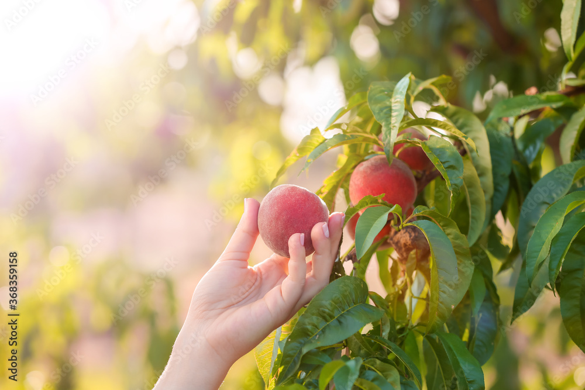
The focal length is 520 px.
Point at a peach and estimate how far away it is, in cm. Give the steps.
Pixel: (289, 217)
Edge pixels: (264, 241), (314, 193)
Span in pixels = √((314 - 264)² + (241 - 193)²) = 69 px
True span ≈ 6.6 cm
Distance from the camera = focal length · true span / span in pixels = 520 · 6.6 / 69 = 49.7 cm
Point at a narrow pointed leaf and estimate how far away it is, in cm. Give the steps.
Pixel: (440, 274)
Edge pixels: (435, 224), (440, 328)
Span in pixels = √((440 - 435)² + (328 - 224)²) = 104 px
True span ≈ 8.6 cm
Distance from the camera = focal length · true span / span in pixels = 520 · 8.6 / 104 = 43.0 cm
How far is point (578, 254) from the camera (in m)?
0.46
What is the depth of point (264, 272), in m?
0.55
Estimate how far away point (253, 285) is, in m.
0.53
